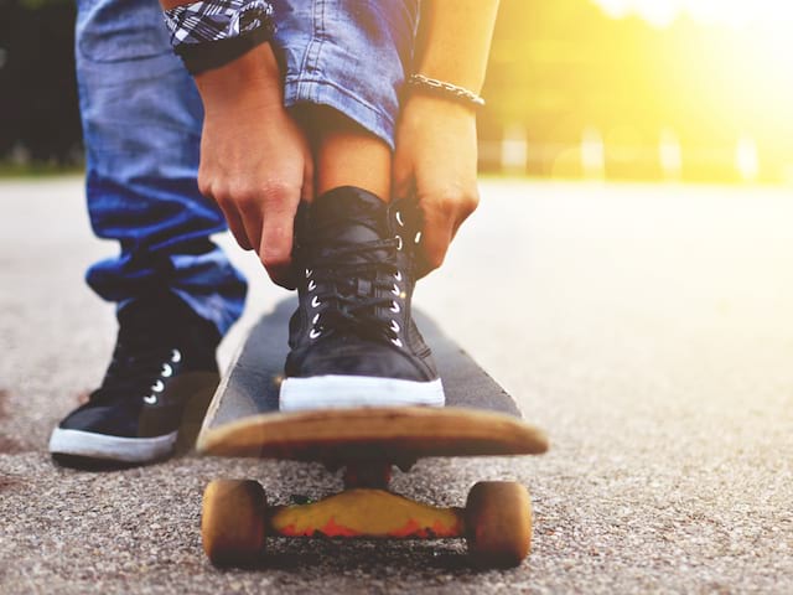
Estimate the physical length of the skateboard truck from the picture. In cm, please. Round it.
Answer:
20 centimetres
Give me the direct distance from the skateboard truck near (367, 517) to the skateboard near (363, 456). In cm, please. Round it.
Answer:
4 centimetres
